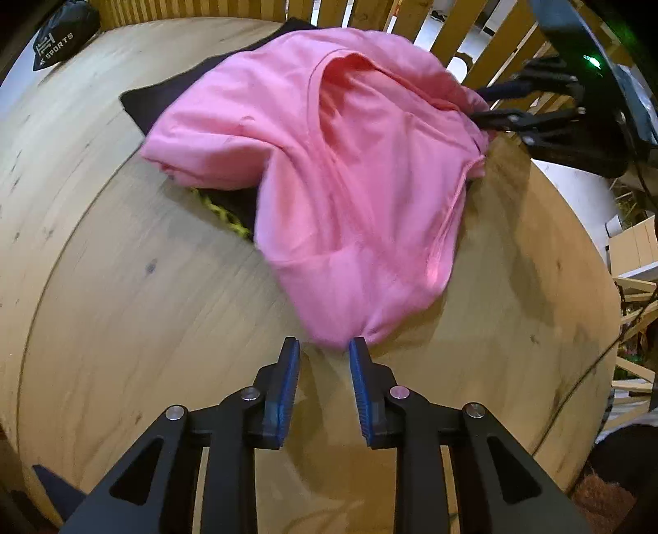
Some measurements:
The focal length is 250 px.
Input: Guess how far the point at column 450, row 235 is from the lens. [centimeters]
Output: Approx. 11.7 centimeters.
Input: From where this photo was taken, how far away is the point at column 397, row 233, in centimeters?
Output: Approx. 11.1 centimeters.
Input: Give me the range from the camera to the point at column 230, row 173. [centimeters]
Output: Approx. 10.5 centimeters.
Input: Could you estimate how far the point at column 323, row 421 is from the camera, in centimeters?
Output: Approx. 9.6 centimeters.
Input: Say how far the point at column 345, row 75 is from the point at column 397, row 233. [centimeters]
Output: Approx. 10.6 centimeters.
